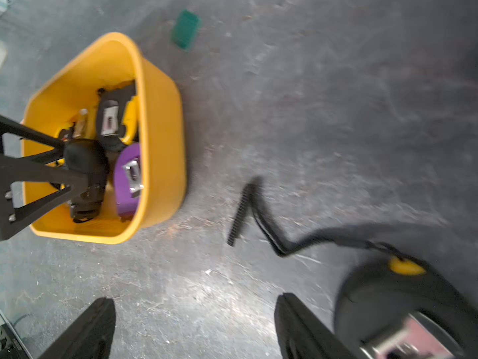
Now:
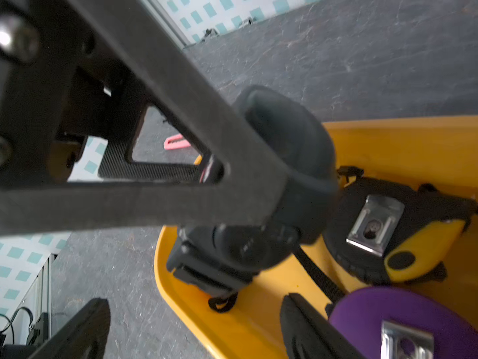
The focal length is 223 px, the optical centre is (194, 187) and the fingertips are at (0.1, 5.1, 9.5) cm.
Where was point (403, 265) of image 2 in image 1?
[125, 133]
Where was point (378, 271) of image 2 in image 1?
[119, 143]
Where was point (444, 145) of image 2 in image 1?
[111, 58]
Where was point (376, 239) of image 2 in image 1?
[112, 128]
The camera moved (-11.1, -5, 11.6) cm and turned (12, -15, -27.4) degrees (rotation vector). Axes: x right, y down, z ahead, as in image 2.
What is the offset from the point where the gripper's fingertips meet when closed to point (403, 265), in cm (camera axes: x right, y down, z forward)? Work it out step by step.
Same point in image 1: (125, 133)
Lens distortion: small
Corrected for the turn = (125, 133) rotated by (-12, 15, 27.4) degrees = (204, 170)
Shift in x = 204 - 403 = -199 px
Pixels from centre = 204 - 194 = 10 px
Depth = (focal length × move right - pixels from centre × move ahead) / shift = (223 × (-11.1) - 10 × 11.6) / (-199) = (-2475.3 - 116) / (-199) = -2591.3 / (-199) = 13.0 cm
Right of the camera ≈ 12.2 cm
Down from the camera ≈ 4.3 cm
Offset = (right, down, depth) - fingertips = (12.2, 4.3, 13.0) - (0.1, 5.1, 9.5) = (12.1, -0.8, 3.5) cm
Would the fingertips close on that exact spot? no
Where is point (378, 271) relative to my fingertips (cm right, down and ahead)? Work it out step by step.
Same point in image 1: (119, 143)
Lens distortion: small
Corrected for the turn = (119, 143) rotated by (-12, 15, 27.4) degrees = (195, 175)
Shift in x = 195 - 378 = -183 px
Pixels from centre = 195 - 194 = 1 px
Depth = (focal length × move right - pixels from centre × move ahead) / shift = (223 × (-11.1) - 1 × 11.6) / (-183) = (-2475.3 - 11.6) / (-183) = -2486.9 / (-183) = 13.6 cm
Right of the camera ≈ 11.3 cm
Down from the camera ≈ 4.8 cm
Offset = (right, down, depth) - fingertips = (11.3, 4.8, 13.6) - (0.1, 5.1, 9.5) = (11.2, -0.3, 4.1) cm
Would the fingertips close on that exact spot? no
